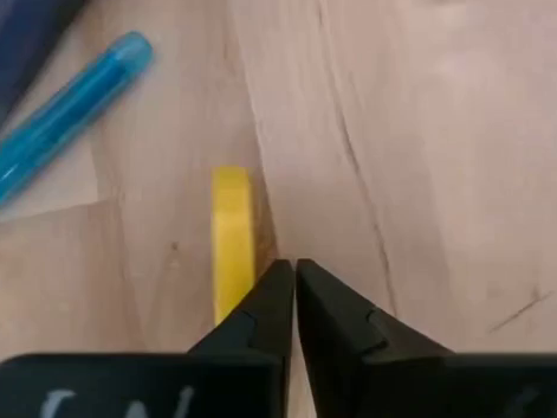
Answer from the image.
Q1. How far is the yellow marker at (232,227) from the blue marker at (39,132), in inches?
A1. I'd say 2.7in.

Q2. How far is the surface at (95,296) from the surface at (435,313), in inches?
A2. I'd say 4.1in.

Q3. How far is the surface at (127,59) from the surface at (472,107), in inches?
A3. I'd say 4.1in.

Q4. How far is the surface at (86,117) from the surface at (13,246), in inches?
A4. I'd say 1.9in.

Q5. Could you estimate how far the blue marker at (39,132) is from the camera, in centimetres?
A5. I'd say 11.3cm.

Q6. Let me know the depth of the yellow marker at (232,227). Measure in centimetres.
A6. The camera is 9.8cm from the yellow marker at (232,227).

